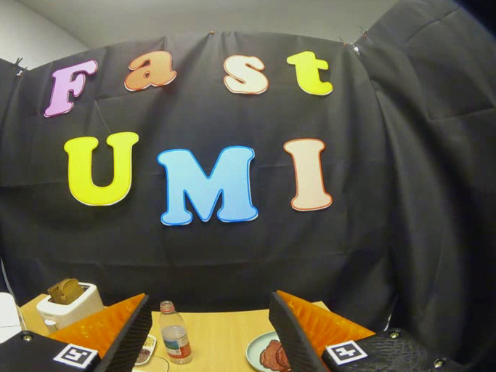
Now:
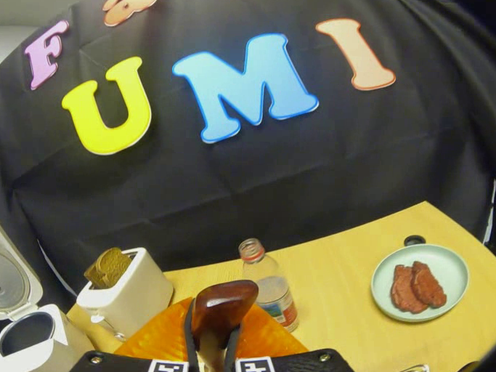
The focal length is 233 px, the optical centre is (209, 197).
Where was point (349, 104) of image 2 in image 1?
[283, 219]
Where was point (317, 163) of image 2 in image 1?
[240, 257]
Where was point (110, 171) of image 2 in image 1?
[83, 218]
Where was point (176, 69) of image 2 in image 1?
[160, 158]
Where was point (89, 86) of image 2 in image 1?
[91, 142]
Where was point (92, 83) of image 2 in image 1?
[94, 140]
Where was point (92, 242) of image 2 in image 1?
[49, 265]
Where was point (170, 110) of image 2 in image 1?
[145, 188]
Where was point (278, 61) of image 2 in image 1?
[239, 174]
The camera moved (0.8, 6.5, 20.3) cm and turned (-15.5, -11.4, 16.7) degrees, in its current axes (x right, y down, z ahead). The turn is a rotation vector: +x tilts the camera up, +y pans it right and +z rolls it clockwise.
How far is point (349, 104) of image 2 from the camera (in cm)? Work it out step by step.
Same point in image 1: (283, 219)
Lens distortion: too large to triangulate
Depth by eye ~ 50.2 cm
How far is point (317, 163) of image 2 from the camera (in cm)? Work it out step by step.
Same point in image 1: (240, 257)
Lens distortion: too large to triangulate
Depth by eye ~ 56.9 cm
